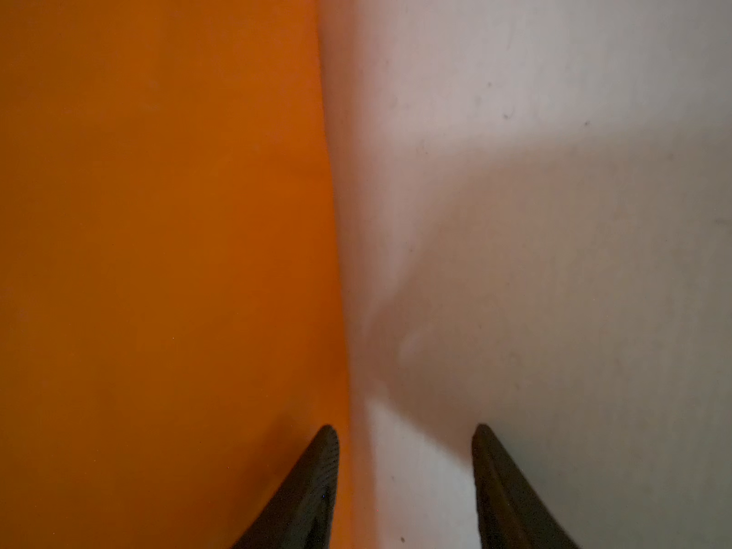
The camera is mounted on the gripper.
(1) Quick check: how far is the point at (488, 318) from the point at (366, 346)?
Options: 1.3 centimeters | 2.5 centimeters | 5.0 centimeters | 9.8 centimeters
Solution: 5.0 centimeters
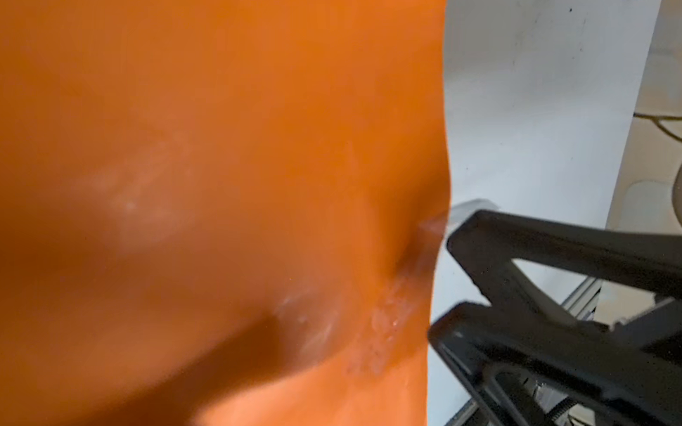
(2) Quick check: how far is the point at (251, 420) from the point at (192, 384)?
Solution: 2.3 centimeters
